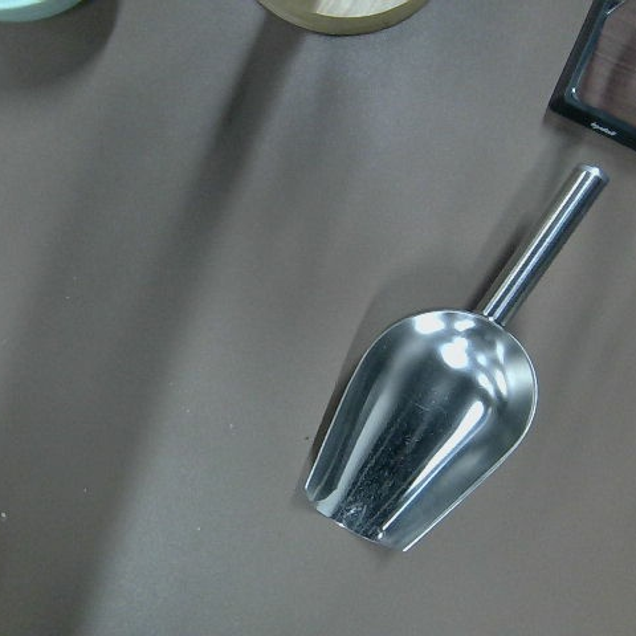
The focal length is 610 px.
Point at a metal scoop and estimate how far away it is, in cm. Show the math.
Location: (436, 407)
Opposite edges: (431, 311), (533, 413)
Size in the image = √((533 − 431)² + (413 − 311)²) = 144 px
Actual size ≈ 7.8 cm
Distance from the camera = focal length × actual size ÷ size in the image = 610 × 7.8 ÷ 144 = 33.0 cm
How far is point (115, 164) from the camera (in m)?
0.355
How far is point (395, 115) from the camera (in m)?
0.363
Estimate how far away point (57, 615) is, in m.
0.359
